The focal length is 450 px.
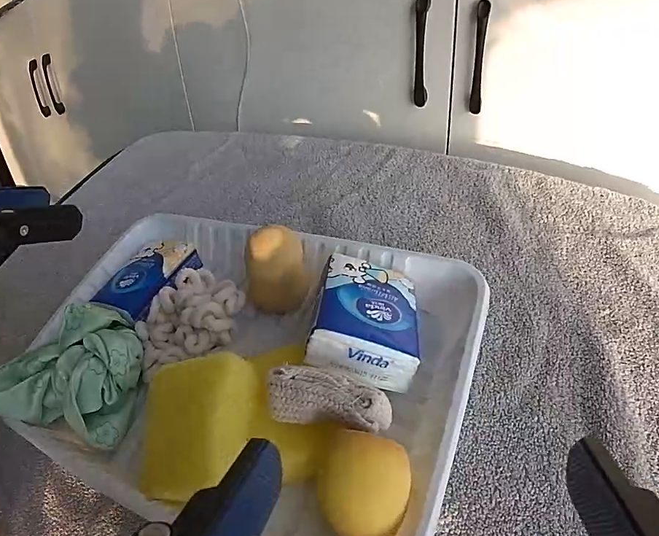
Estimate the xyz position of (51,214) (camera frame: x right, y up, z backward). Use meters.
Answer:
(-0.152, 0.033, -0.208)

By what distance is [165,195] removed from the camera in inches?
17.10

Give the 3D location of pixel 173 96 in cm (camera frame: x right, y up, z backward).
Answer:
(-24.8, 26.3, -62.5)

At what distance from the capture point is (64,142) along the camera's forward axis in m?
0.81

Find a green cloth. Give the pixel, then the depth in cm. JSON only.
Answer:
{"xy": [71, 367], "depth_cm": 21.5}

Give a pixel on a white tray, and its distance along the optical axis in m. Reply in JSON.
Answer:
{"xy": [466, 330], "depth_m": 0.226}

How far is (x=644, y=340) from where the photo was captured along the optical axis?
9.13 inches

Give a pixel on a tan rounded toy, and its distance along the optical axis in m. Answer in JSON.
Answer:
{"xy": [275, 267], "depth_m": 0.256}

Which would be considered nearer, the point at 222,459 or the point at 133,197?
the point at 222,459

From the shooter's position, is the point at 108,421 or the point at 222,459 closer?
the point at 222,459

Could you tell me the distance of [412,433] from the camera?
211 millimetres

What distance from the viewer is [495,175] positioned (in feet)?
1.27

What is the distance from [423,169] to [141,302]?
271mm

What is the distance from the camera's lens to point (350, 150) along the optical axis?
448mm

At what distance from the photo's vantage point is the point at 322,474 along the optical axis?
172 millimetres

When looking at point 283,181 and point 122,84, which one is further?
point 122,84

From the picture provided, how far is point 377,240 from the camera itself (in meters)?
0.33

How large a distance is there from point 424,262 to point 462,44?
0.953 feet

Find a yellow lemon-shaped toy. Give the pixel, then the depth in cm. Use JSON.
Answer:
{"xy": [363, 490], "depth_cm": 15.9}

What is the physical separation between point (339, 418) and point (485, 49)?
40.4cm

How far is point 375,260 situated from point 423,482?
145mm
